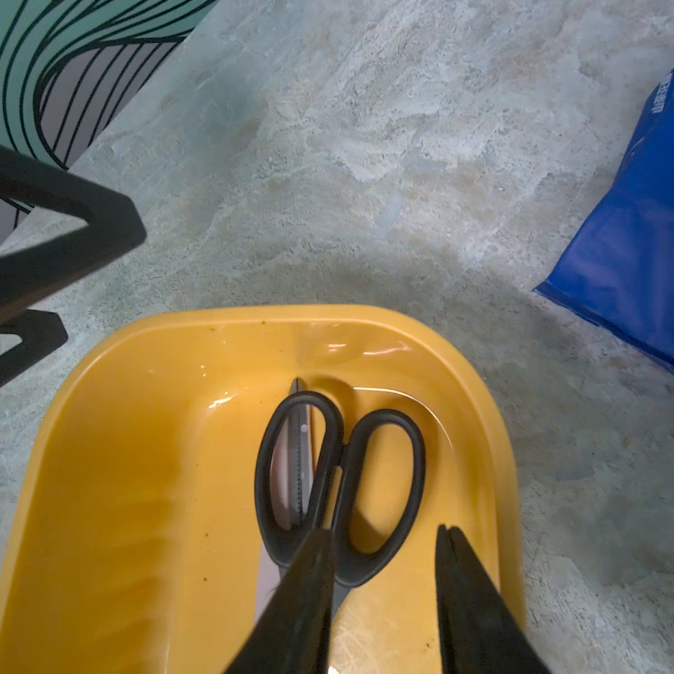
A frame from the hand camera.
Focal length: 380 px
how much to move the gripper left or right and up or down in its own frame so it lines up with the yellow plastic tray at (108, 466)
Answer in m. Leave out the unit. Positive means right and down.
[-0.106, 0.023]
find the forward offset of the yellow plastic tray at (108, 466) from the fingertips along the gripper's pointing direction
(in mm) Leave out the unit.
49
